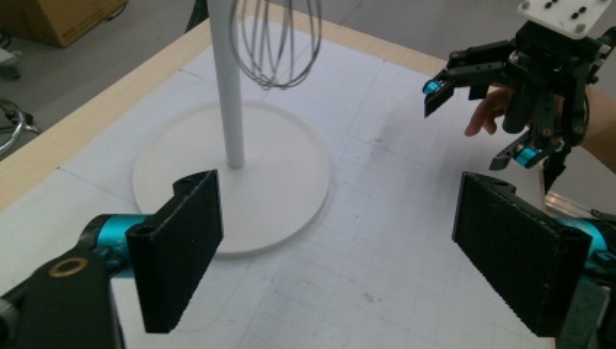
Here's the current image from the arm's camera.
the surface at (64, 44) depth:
136.9 cm
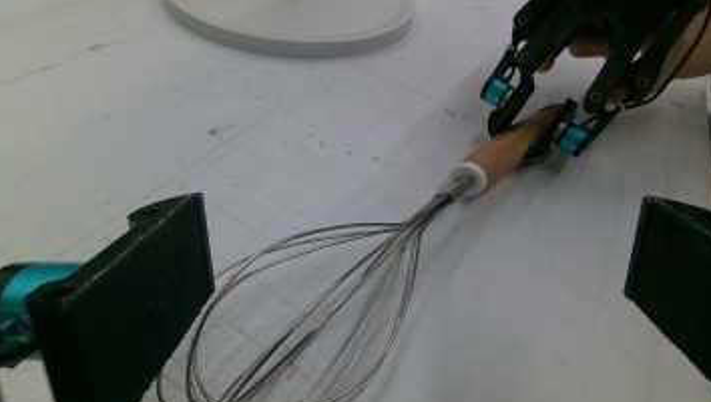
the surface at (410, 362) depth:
16.1 cm
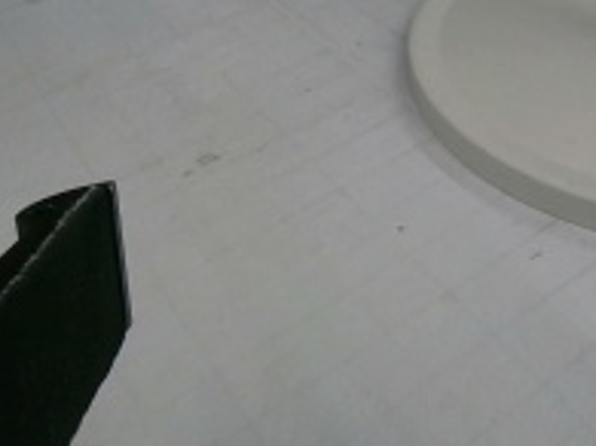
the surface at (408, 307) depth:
20.2 cm
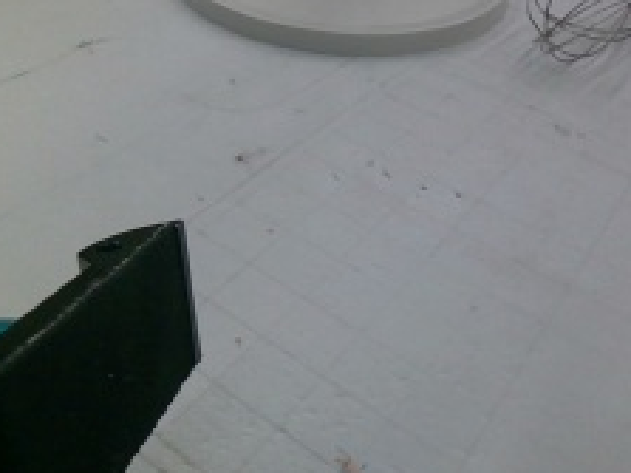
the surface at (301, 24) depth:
31.8 cm
